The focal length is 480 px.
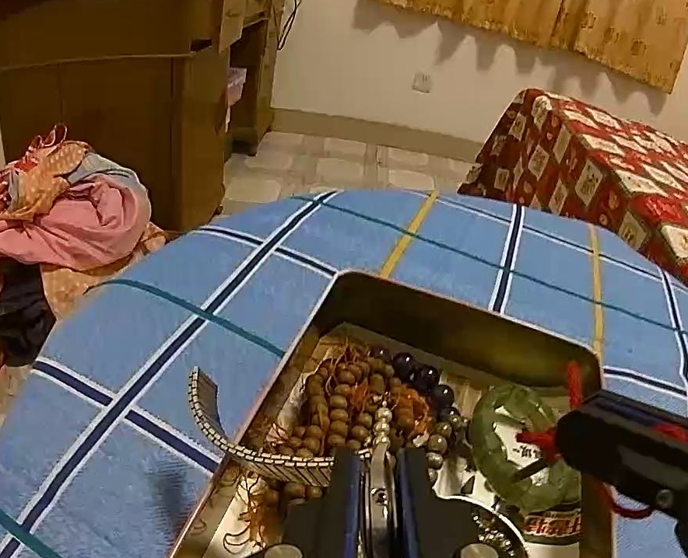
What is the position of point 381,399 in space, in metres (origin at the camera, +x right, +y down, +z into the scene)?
(0.016, 0.051, 0.200)

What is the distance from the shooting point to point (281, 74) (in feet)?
6.785

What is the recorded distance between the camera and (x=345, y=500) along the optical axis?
0.092 metres

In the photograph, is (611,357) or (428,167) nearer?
(611,357)

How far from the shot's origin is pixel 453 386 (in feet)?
0.824

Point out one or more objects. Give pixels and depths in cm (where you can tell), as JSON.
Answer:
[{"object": "wooden cabinet", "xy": [121, 69], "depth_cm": 94.8}, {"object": "open metal tin", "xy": [438, 317], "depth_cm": 25.2}, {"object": "blue plaid cloth", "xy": [182, 364]}, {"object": "green bangle", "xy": [513, 442]}]

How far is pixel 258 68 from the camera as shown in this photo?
1.699 meters

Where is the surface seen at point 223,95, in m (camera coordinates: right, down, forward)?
(-0.337, -0.518, 1.247)

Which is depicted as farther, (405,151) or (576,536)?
(405,151)

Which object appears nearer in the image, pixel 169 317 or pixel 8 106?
pixel 169 317

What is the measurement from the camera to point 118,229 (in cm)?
96.8

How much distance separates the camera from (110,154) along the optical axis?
42.54 inches

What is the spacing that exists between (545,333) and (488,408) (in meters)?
0.056

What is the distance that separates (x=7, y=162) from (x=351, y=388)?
1350 millimetres

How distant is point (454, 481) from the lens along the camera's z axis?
8.00 inches

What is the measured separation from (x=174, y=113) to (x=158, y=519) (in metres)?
1.035

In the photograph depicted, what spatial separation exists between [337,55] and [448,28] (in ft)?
1.662

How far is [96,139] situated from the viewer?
105.3 centimetres
